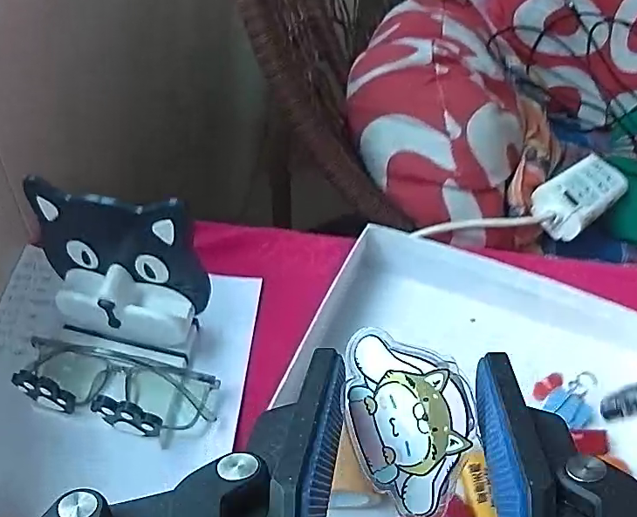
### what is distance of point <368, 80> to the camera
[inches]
Approximately 18.3 inches.

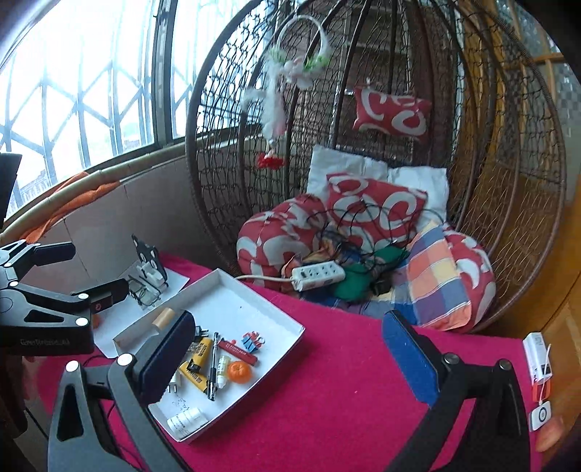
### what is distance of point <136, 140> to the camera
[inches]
Approximately 23.9 inches.

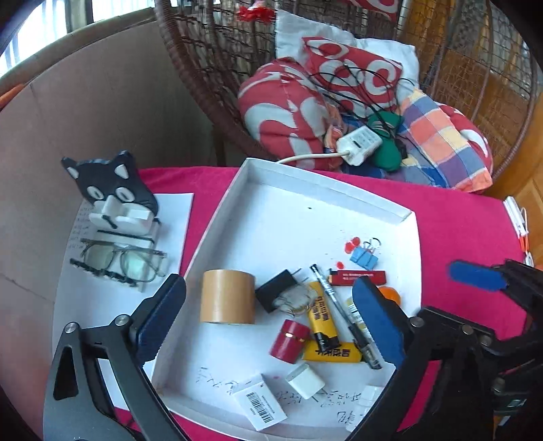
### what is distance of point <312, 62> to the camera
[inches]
Approximately 18.9 inches.

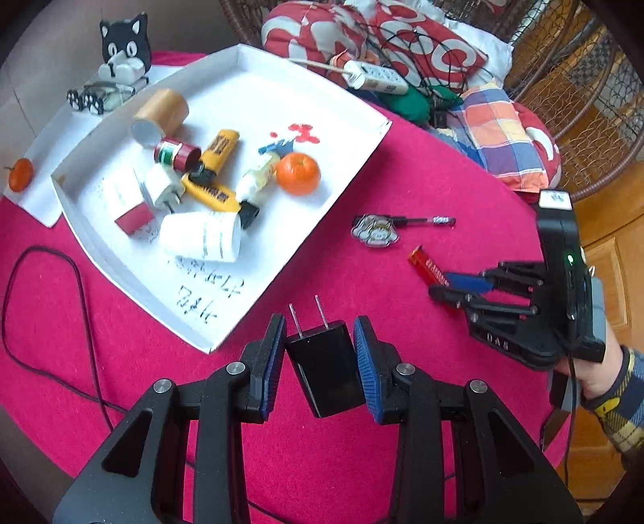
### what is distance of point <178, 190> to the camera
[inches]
Approximately 7.1 inches.

